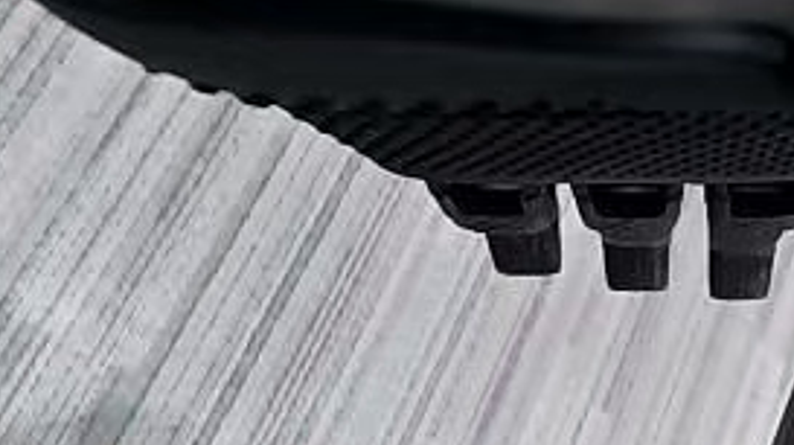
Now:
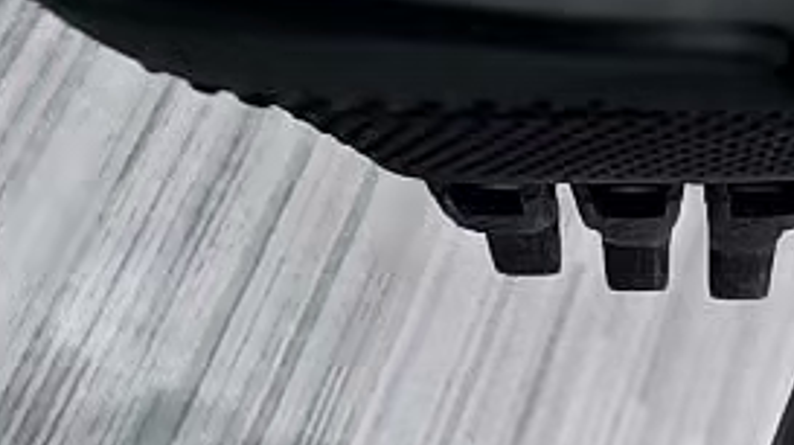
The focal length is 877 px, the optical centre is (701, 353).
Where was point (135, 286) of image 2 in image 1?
[102, 264]
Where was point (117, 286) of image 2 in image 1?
[83, 264]
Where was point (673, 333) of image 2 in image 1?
[639, 341]
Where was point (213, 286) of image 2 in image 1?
[180, 270]
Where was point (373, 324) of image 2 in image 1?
[339, 318]
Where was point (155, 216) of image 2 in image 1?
[126, 197]
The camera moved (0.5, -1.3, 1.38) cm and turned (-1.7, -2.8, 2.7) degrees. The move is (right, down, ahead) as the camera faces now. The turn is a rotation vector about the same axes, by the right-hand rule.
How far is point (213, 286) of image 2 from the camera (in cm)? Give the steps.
Match in image 1: (180, 270)
Lens distortion: small
With the camera's turn undone = (180, 270) rotated by (1.7, 2.8, -2.7) degrees = (231, 269)
Shift in x = 231 - 213 = 18 px
Pixels from centre = 231 - 701 = -470 px
Depth = (focal length * move right - pixels from centre * move ahead) / shift = (877 * 0.5 - (-470) * 1.38) / 18 = (438.5 - (-648.6)) / 18 = 1087.1 / 18 = 60.4 cm
